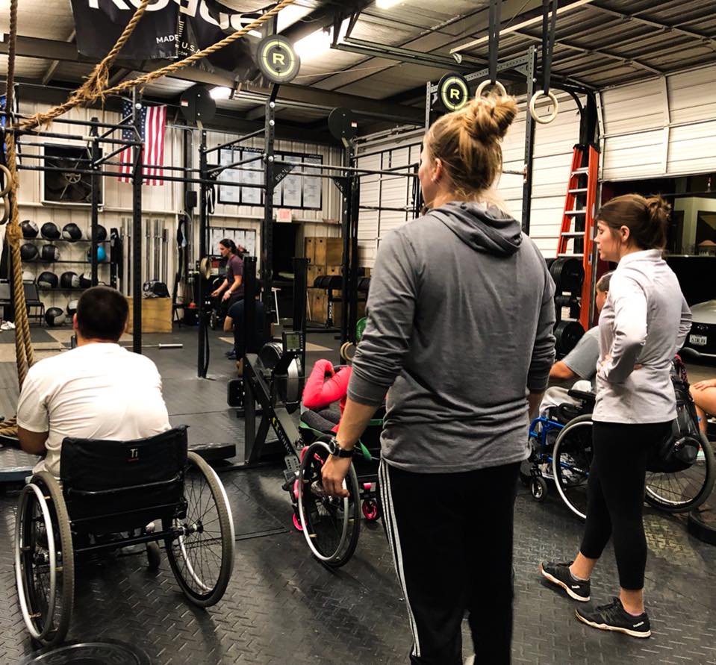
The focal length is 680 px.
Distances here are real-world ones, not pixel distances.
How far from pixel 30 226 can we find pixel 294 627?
9997mm

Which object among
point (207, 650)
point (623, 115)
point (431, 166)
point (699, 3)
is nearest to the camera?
point (431, 166)

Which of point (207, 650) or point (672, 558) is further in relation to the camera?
point (672, 558)

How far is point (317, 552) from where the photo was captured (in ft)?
8.84

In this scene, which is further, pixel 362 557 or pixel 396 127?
pixel 396 127

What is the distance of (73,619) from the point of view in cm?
222

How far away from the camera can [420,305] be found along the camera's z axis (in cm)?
126

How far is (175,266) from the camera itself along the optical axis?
12164 mm

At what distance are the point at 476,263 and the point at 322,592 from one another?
64.6 inches

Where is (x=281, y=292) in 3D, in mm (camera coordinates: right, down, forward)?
(-1509, -791, 13250)

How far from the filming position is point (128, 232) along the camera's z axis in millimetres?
11500

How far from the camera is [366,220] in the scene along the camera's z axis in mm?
13266

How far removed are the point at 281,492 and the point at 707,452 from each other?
2.06 meters

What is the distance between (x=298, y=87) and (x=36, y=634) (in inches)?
366

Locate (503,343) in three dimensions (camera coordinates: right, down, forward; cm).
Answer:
(29, 2, 132)

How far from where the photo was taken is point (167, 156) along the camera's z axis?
11969 mm

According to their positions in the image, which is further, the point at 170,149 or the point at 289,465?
the point at 170,149

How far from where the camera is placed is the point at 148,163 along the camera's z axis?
10594mm

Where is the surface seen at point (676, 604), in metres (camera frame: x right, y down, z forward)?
(1.16, 0.99, 2.46)

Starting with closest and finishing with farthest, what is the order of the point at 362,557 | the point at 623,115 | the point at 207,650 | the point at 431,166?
the point at 431,166 → the point at 207,650 → the point at 362,557 → the point at 623,115

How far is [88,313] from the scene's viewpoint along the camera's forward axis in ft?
7.09

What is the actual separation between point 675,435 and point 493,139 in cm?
162

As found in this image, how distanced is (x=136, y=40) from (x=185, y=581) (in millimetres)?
4280
